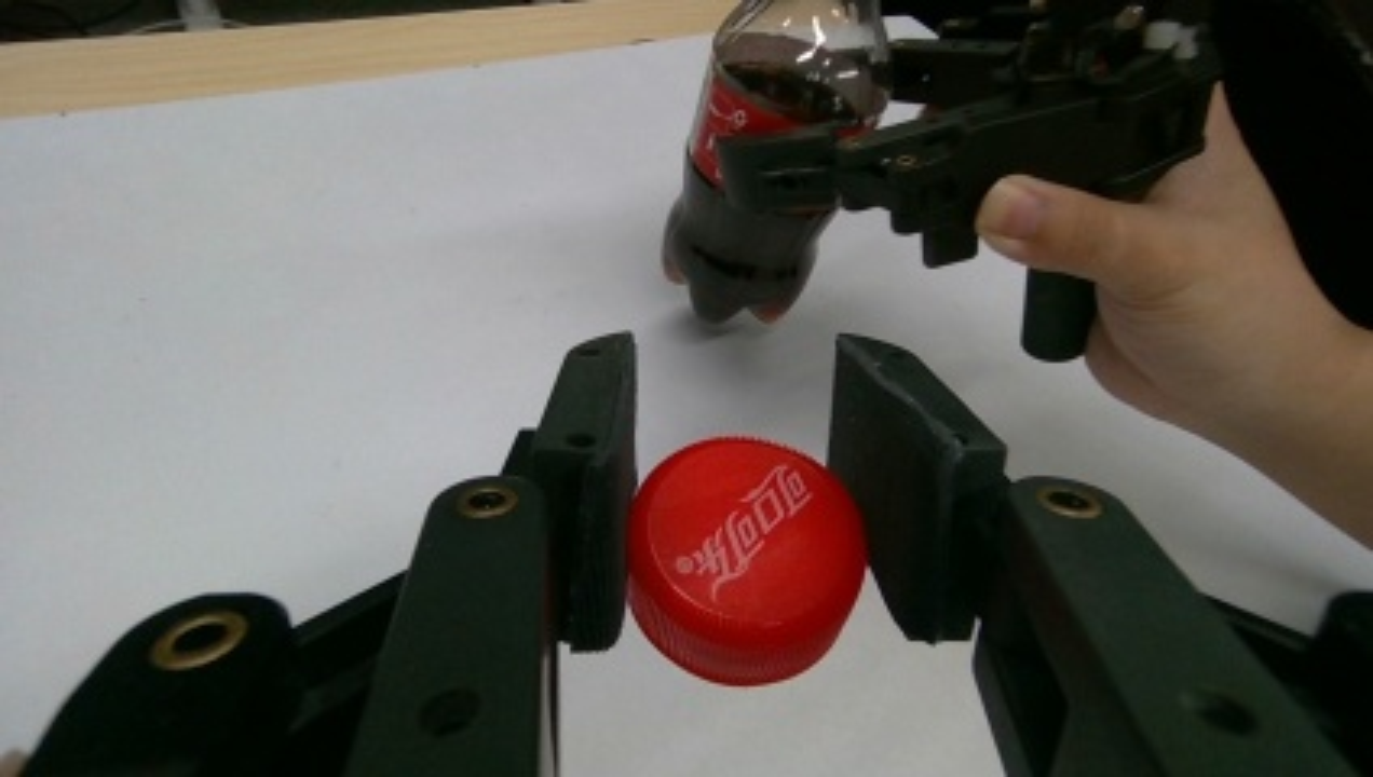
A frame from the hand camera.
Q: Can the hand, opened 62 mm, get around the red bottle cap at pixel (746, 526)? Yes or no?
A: Yes
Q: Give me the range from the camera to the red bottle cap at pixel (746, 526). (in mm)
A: 91
